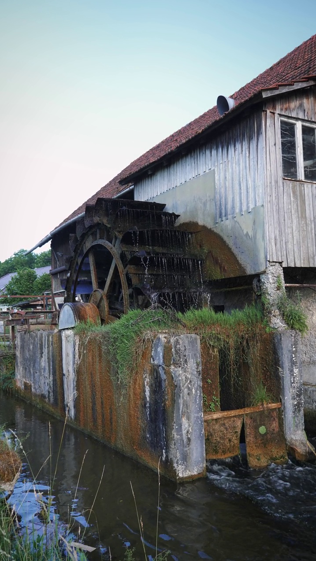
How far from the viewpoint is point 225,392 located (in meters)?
5.48

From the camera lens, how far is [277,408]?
4984mm

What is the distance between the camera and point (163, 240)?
796 cm

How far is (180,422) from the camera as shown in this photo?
4156 millimetres

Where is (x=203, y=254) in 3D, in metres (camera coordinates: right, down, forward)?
(0.76, -0.44, 7.40)

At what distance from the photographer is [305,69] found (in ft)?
21.3

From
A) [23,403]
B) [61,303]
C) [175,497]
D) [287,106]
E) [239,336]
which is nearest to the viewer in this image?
[175,497]

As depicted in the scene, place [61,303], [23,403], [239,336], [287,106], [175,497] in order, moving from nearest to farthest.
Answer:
[175,497], [239,336], [287,106], [23,403], [61,303]

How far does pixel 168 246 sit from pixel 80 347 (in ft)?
8.45

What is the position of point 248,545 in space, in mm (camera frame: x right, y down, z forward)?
(651, 1914, 3201)

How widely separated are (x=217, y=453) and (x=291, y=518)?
1.11m

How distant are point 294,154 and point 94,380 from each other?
4115mm

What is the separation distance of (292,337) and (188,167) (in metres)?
4.09

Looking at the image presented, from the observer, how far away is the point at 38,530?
11.1 feet

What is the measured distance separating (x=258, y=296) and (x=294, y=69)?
360 centimetres

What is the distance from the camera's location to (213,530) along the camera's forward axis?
3418 millimetres

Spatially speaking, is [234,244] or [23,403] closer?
[234,244]

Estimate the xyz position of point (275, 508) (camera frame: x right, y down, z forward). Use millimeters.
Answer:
(997, 1935, 3761)

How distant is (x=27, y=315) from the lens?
1100 cm

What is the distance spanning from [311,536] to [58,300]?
40.9 ft

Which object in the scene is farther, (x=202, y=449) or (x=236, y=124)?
(x=236, y=124)

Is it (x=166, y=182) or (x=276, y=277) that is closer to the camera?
(x=276, y=277)

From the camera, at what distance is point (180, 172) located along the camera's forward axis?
326 inches
